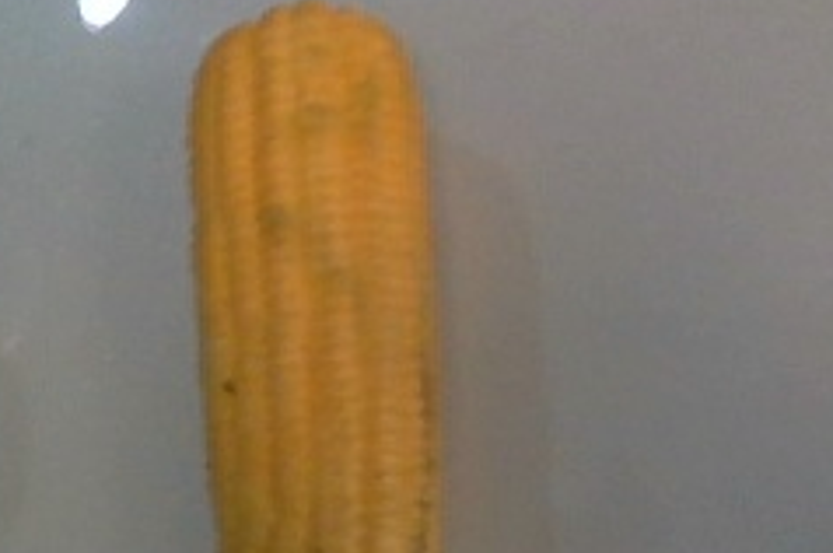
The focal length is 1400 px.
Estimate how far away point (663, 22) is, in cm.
34.1
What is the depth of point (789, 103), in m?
0.33
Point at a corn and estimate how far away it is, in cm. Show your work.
Pixel: (309, 194)
Endpoints: (201, 380), (435, 365)
Size in the image = √((435 − 201)² + (380 − 365)²) = 234 px
Physical size ≈ 4.7 cm
Depth = focal length × physical size / size in the image = 1400 × 4.7 / 234 = 28.1 cm
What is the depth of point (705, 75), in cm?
33.7
